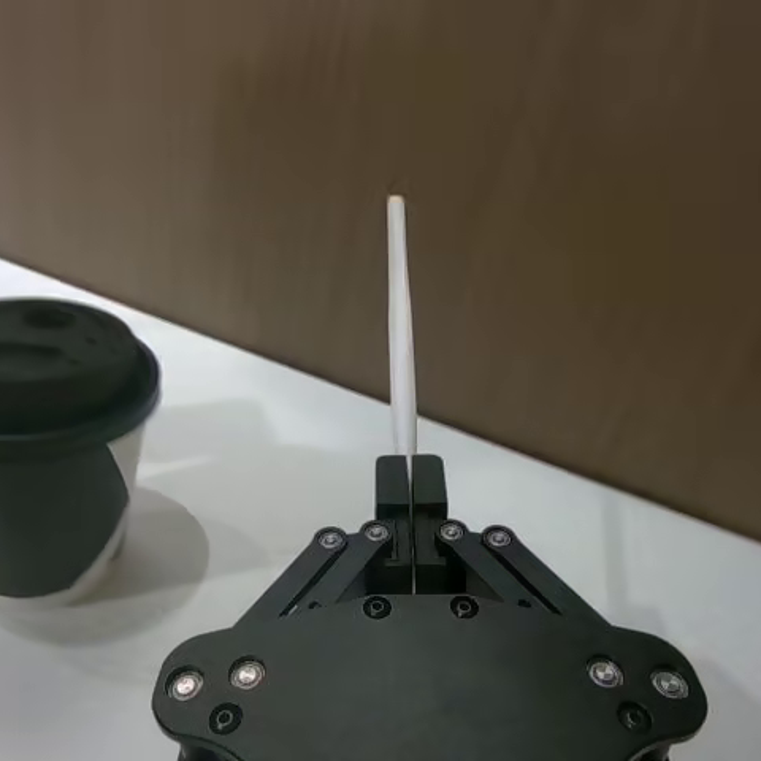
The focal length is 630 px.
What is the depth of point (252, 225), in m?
0.42
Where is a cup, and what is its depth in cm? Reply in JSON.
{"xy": [21, 400], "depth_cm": 20.2}
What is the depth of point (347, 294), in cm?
41.6
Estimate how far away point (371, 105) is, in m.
0.36
